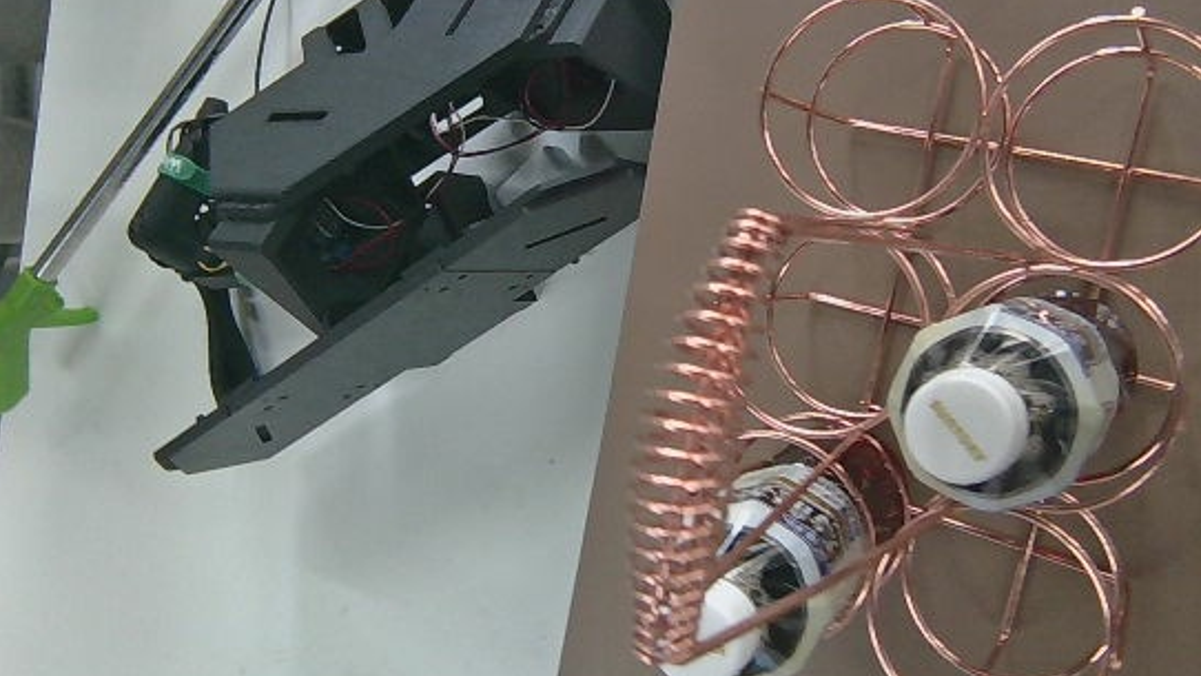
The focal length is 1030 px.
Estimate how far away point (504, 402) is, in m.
0.71
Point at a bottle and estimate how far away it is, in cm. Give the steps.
Pixel: (1009, 391)
Opposite edges: (988, 307), (1047, 498)
Size in pixels = √((1047 - 988)² + (498 - 307)²) = 200 px
Physical size ≈ 5.8 cm
Depth = focal length × physical size / size in pixels = 1030 × 5.8 / 200 = 29.9 cm
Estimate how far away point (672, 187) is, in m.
0.55
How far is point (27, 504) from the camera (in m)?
0.91
